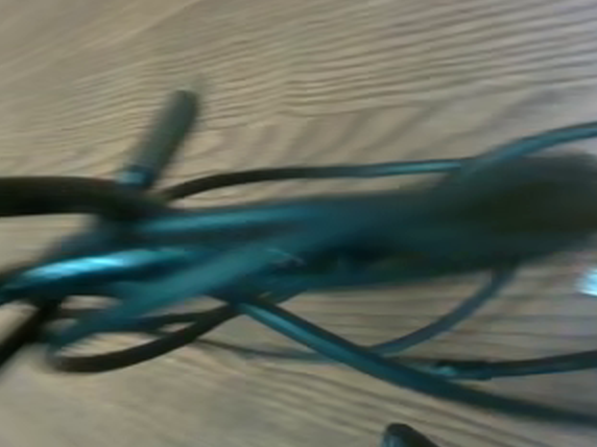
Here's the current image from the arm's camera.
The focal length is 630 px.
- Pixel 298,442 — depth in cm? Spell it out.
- Thirty-three centimetres
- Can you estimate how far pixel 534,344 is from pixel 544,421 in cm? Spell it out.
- Three centimetres
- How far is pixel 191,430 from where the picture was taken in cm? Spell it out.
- Thirty-eight centimetres
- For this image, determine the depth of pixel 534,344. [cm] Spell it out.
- Twenty-six centimetres
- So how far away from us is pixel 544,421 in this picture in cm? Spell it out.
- Twenty-six centimetres
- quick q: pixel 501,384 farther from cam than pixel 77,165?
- No
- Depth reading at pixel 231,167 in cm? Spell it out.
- Thirty-seven centimetres
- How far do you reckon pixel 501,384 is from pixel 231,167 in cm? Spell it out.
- Nineteen centimetres
